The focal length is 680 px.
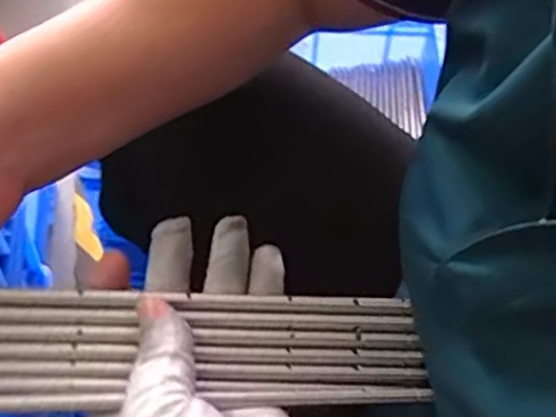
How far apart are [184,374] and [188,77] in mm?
158

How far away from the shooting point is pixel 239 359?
30.9 centimetres

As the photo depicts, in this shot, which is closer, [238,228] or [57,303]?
[57,303]

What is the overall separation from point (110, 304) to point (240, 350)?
0.205 feet

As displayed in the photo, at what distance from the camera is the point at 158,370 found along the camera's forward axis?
268 millimetres

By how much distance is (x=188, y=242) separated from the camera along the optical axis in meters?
0.321

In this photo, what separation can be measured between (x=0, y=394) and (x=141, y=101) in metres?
0.153

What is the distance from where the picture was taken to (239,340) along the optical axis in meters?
0.312

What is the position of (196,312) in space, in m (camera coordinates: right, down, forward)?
(-0.038, 0.048, 0.310)

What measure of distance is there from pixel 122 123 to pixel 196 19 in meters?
0.064

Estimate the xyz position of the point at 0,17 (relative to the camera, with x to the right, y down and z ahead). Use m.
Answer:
(-0.499, -0.343, 1.218)

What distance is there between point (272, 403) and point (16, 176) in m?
0.152

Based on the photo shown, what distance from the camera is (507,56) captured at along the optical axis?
0.810 feet

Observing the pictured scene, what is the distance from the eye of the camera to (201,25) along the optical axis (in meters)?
0.347

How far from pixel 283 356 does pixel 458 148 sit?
125mm

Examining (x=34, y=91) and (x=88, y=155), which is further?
(x=88, y=155)

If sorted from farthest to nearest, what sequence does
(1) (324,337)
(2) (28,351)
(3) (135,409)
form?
(1) (324,337) > (2) (28,351) > (3) (135,409)

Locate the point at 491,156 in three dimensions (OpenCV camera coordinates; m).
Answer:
(0.073, -0.018, 0.236)

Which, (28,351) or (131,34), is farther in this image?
(131,34)

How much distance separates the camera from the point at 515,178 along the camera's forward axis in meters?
0.227

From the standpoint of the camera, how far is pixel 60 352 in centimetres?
28.9

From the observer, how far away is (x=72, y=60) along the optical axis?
309 millimetres

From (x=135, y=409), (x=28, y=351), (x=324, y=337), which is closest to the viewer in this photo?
(x=135, y=409)
